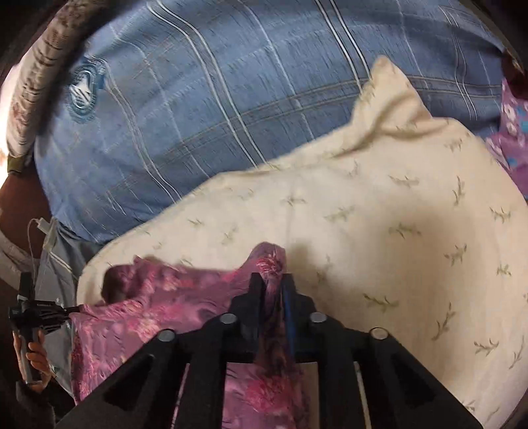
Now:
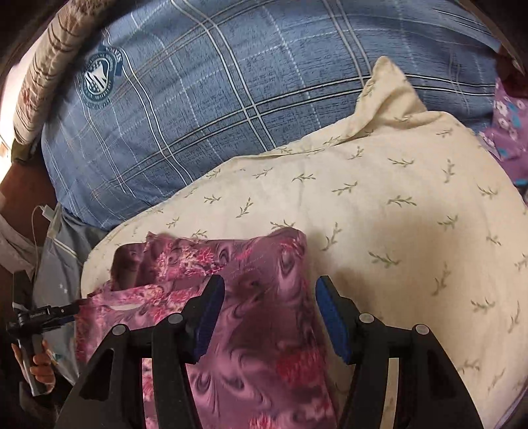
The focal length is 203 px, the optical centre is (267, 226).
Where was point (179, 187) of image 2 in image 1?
[167, 204]
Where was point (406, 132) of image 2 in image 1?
[410, 143]
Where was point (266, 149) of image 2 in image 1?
[254, 164]
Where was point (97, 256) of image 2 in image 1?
[90, 272]
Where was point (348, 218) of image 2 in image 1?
[342, 250]
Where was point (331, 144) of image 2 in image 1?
[325, 158]
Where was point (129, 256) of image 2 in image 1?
[119, 277]
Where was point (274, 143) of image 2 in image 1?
[263, 157]
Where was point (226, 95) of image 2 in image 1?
[209, 106]
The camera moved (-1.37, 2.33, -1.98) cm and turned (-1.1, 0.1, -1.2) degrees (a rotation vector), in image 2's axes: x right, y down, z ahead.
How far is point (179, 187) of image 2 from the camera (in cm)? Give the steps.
Same point in image 1: (167, 204)
Lens distortion: too large to triangulate
Depth ≈ 34.1 cm
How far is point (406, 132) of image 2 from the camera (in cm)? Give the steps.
Same point in image 1: (410, 143)
Lens distortion: too large to triangulate
Depth ≈ 17.0 cm
